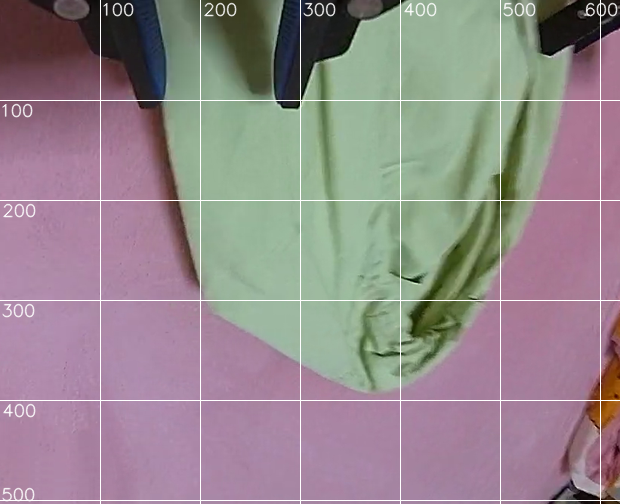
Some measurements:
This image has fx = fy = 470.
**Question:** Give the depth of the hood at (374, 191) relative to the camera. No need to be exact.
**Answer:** About 192 mm

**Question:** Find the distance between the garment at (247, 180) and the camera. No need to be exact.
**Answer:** About 155 mm

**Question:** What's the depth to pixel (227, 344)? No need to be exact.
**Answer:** About 208 mm

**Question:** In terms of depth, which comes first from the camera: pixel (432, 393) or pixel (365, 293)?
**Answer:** Pixel (365, 293)

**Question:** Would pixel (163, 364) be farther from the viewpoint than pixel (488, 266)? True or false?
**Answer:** False

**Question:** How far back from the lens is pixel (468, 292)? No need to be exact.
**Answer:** About 243 mm

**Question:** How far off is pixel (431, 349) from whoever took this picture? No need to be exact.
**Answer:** About 242 mm

